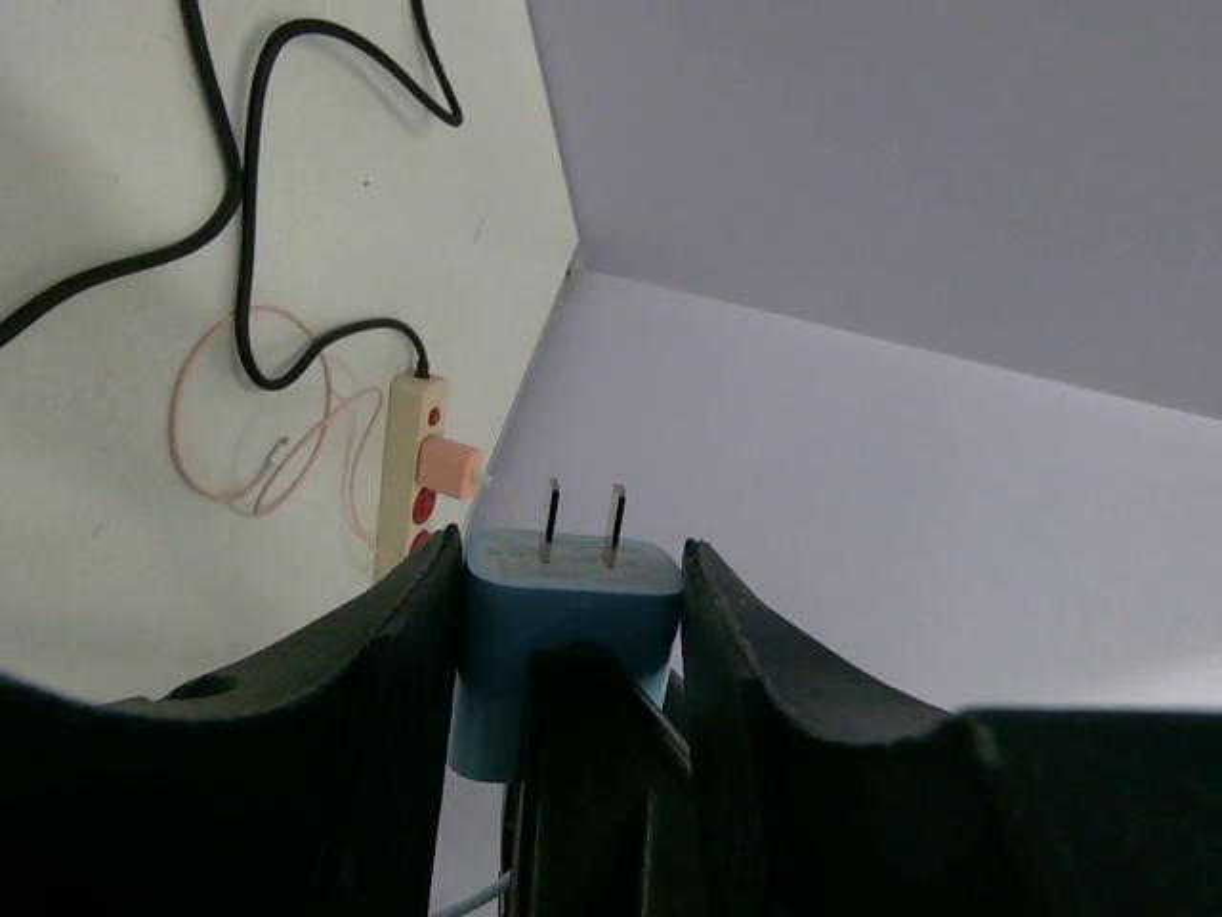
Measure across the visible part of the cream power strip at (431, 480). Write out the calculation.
True span ≈ 8.0 cm
Endpoints: (383, 476), (478, 484)
Span in pixels = √((478 - 383)² + (484 - 476)²) = 95 px
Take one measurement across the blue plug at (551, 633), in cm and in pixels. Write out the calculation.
True span ≈ 3.8 cm
Endpoints: (466, 626), (672, 644)
Span in pixels = √((672 - 466)² + (644 - 626)²) = 207 px
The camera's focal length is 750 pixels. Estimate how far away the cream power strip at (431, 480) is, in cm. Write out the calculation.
Depth = focal length · true span / span in pixels = 750 · 8.0 / 95 = 63.2 cm
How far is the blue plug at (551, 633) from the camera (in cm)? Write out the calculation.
Depth = focal length · true span / span in pixels = 750 · 3.8 / 207 = 13.8 cm
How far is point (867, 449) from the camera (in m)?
0.893
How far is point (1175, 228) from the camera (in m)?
0.620
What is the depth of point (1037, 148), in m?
0.594
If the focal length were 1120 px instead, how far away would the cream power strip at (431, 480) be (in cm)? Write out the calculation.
Depth = focal length · true span / span in pixels = 1120 · 8.0 / 95 = 94.3 cm
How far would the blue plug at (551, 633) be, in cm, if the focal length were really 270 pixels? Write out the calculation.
Depth = focal length · true span / span in pixels = 270 · 3.8 / 207 = 5.0 cm
